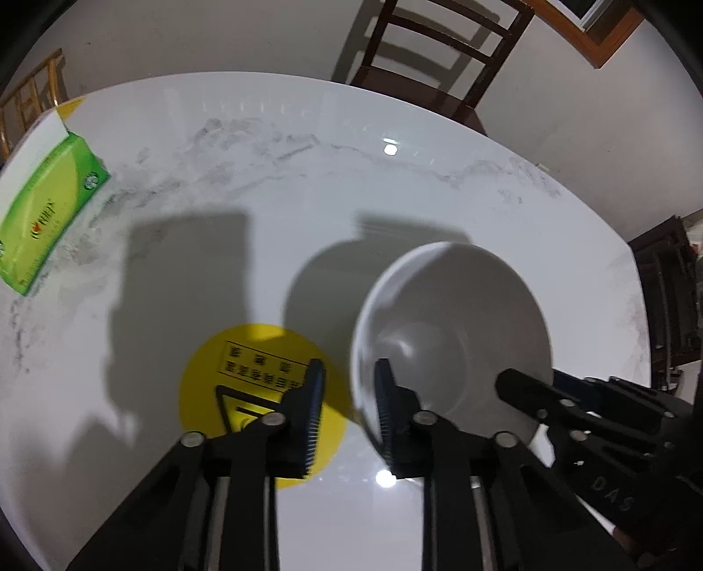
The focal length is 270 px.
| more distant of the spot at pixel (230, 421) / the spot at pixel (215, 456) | the spot at pixel (230, 421) |
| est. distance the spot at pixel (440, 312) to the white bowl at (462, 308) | 0.014 meters |
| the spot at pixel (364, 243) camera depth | 0.181 meters |
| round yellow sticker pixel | (246, 360) |
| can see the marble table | yes |
